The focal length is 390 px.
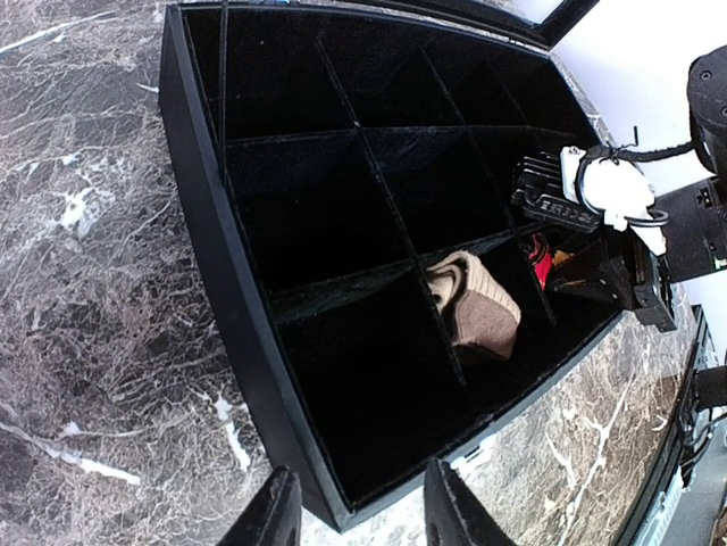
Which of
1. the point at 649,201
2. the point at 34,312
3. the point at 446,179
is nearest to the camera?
the point at 34,312

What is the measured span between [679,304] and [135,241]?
2.343 feet

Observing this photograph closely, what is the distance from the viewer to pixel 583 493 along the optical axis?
10.59 inches

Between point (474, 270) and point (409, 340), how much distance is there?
4.9 centimetres

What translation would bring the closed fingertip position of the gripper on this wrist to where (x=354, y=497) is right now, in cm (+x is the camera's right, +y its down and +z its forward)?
(-0.2, 2.8, 3.4)

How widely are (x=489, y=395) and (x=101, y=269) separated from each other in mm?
204

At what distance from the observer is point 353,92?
0.26 m

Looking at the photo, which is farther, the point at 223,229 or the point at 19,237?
the point at 19,237

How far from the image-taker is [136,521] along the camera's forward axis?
5.56 inches

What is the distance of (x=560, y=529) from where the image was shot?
0.25m

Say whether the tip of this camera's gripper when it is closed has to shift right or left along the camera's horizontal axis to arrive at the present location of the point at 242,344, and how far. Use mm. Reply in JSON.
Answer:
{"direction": "left", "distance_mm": 46}

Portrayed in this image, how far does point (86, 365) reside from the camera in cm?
15.4

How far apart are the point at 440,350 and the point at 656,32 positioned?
2.298ft

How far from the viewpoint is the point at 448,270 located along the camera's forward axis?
19.3 cm

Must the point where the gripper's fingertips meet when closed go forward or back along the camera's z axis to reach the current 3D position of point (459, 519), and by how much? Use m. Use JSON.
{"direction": "back", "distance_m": 0.030}

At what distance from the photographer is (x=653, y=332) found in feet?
1.32

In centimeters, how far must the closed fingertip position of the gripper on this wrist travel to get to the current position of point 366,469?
5.9

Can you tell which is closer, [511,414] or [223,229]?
[223,229]

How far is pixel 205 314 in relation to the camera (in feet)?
0.62

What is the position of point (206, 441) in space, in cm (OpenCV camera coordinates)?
(-7.2, 8.2, 17.0)

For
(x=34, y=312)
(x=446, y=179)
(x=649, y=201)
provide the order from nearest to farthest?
(x=34, y=312), (x=649, y=201), (x=446, y=179)

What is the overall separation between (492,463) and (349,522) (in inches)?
6.31

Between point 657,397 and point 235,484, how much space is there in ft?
1.59

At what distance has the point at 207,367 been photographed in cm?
18.1

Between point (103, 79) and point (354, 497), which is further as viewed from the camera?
point (103, 79)

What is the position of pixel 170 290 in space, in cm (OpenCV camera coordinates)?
(-9.3, 0.8, 18.4)

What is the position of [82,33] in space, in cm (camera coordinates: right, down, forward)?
(-19.4, -17.2, 19.4)
